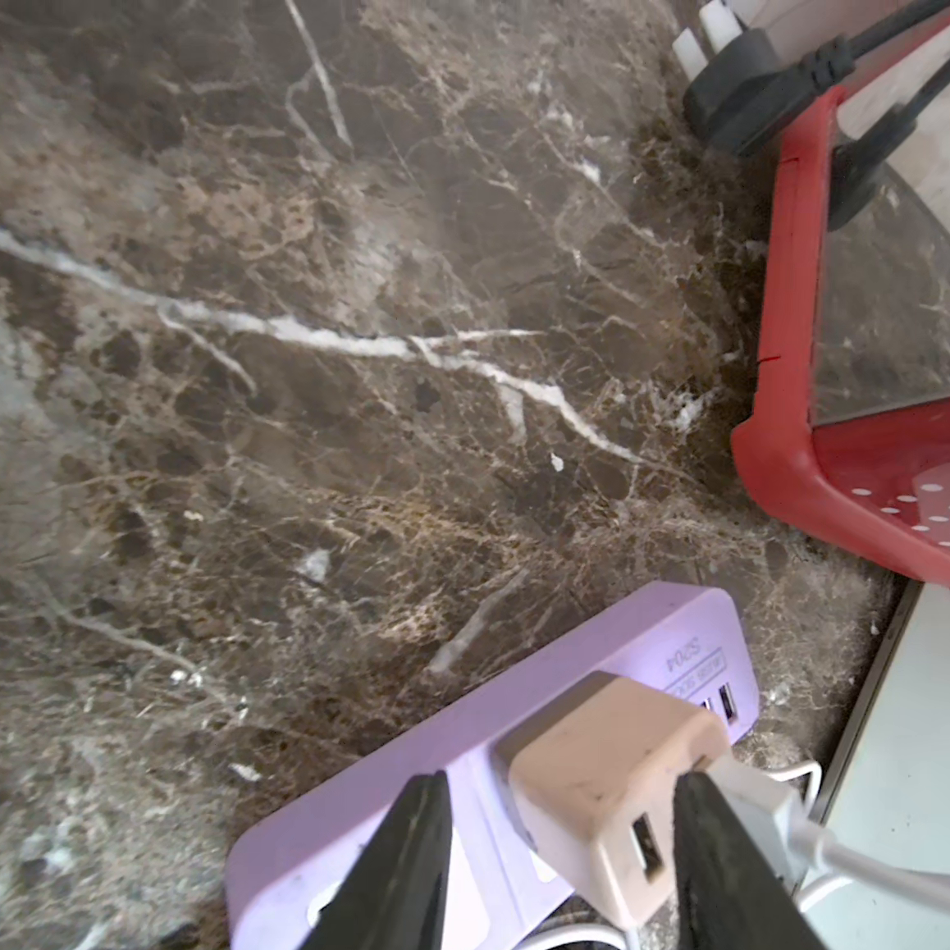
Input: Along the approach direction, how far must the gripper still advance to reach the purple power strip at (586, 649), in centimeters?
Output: ~7.0 centimeters
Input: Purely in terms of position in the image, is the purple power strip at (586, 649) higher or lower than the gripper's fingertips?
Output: higher
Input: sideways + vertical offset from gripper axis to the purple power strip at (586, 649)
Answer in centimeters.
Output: 0.9 centimeters right / 3.0 centimeters down
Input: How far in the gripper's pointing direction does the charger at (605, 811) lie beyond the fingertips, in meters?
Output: ~0.006 meters
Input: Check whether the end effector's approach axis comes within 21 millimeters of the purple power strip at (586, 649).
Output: no
